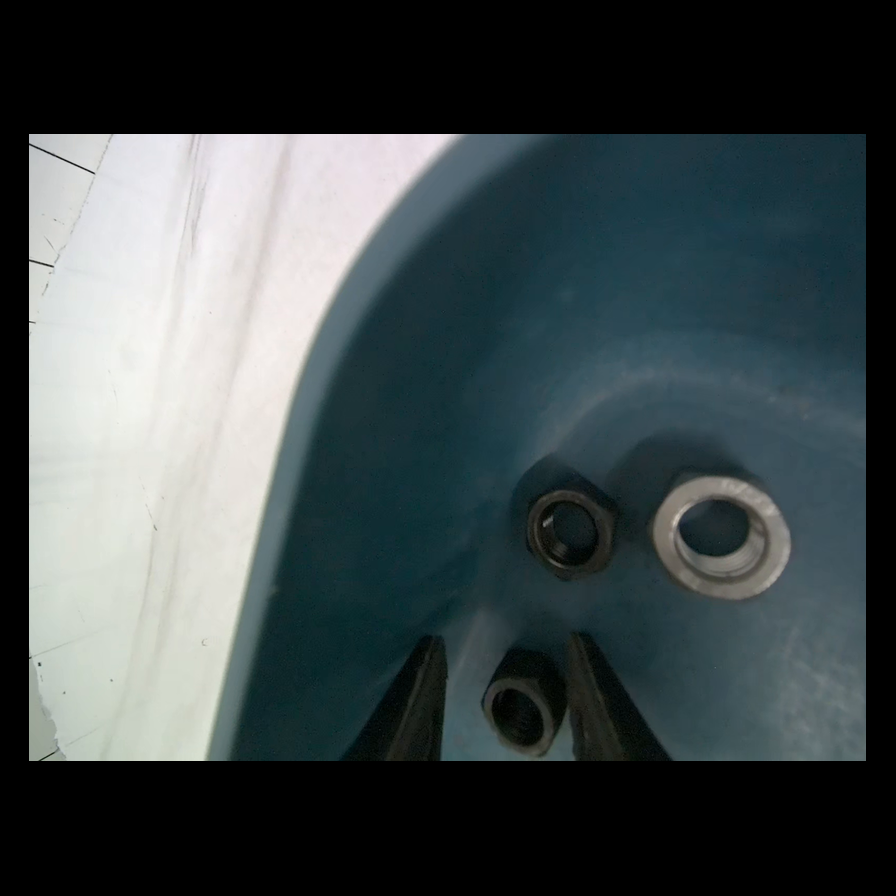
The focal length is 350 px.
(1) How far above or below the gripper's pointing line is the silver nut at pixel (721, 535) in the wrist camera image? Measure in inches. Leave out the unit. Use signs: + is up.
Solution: 1.5
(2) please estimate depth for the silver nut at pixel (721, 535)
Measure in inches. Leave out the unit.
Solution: 3.0
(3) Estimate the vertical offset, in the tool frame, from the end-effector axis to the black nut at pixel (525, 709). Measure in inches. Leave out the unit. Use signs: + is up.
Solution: -0.6
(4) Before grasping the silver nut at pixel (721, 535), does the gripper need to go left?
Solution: no
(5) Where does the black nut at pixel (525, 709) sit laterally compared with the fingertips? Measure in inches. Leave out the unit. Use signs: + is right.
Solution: 0.3
